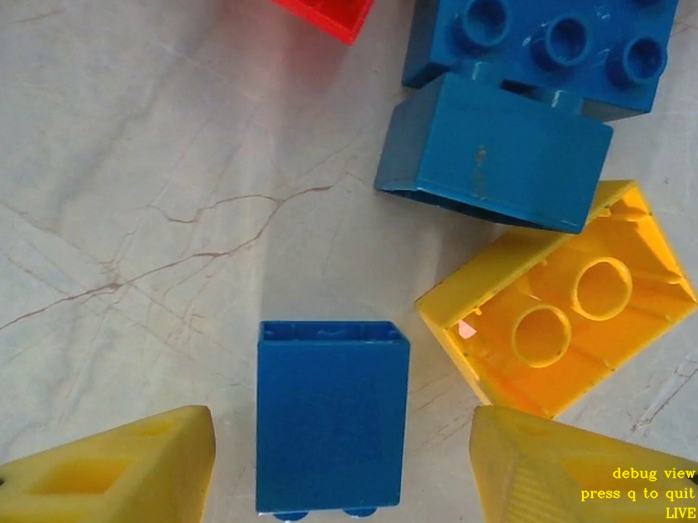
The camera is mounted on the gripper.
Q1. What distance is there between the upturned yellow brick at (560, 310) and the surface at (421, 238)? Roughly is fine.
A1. 0.03 m

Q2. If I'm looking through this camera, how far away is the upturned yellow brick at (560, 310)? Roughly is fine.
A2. Estimated at 0.10 m.

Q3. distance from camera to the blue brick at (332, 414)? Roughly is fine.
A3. The depth is 0.09 m.

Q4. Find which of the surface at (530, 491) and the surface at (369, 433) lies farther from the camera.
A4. I'd go with the surface at (369, 433).

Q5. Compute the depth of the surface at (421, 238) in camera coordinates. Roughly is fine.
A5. Roughly 0.11 m from the viewpoint.

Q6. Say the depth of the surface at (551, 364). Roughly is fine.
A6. About 0.10 m.

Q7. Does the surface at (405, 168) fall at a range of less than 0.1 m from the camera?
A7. Yes

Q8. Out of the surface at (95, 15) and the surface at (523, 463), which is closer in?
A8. The surface at (523, 463) is closest.

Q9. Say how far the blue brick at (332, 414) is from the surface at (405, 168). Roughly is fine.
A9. I'd say 0.05 m.

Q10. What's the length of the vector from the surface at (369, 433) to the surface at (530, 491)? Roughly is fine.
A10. 0.04 m or so.

